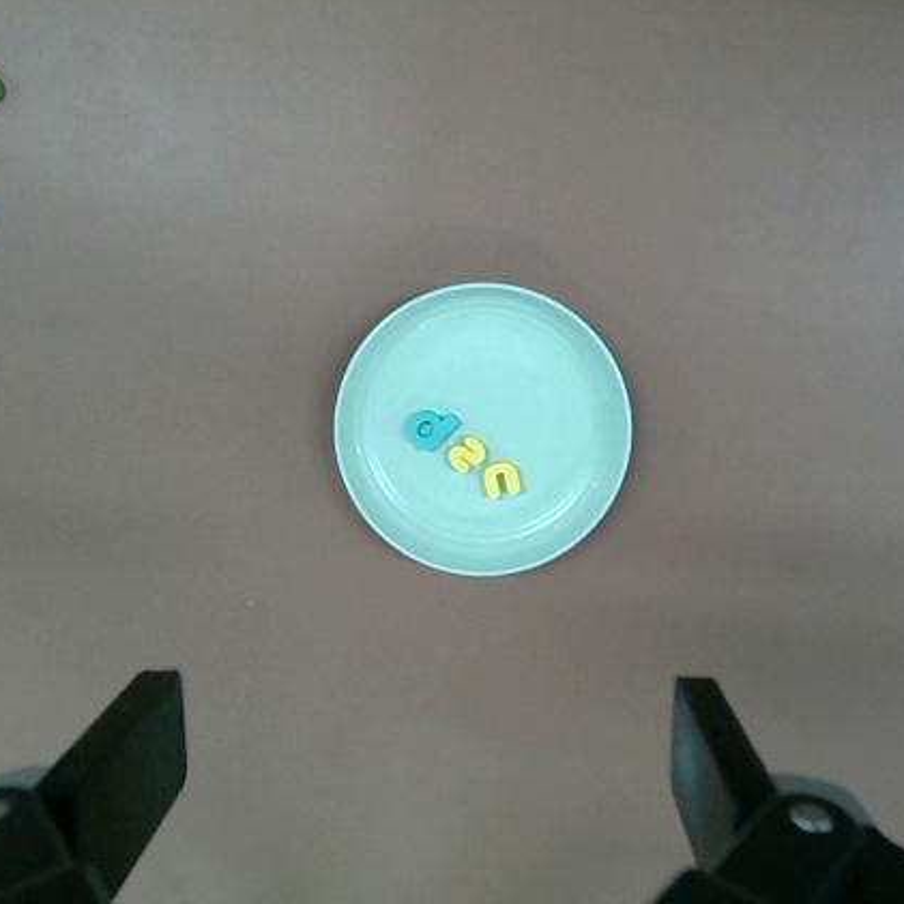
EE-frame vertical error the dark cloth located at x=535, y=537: no dark cloth in this image
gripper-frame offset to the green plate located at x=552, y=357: 5.7 cm right, 3.6 cm up, 40.8 cm forward
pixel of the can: no can visible
